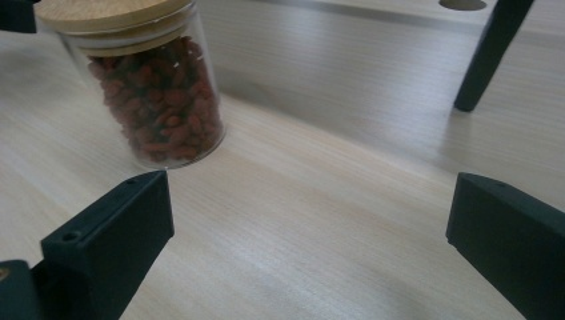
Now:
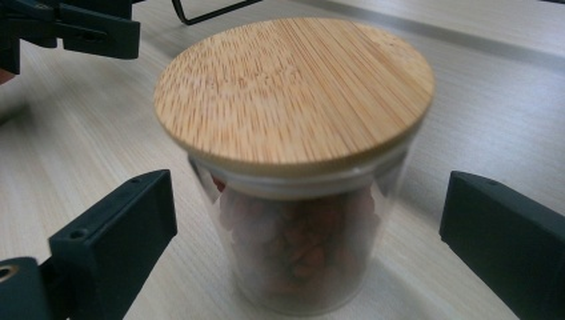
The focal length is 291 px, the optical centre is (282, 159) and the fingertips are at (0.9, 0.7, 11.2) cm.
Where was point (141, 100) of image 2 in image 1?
[49, 75]
